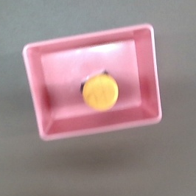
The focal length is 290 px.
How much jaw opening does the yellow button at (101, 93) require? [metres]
It's about 0.039 m across.

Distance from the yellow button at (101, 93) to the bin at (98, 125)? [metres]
Around 0.049 m.

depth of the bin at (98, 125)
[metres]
0.348 m or so.

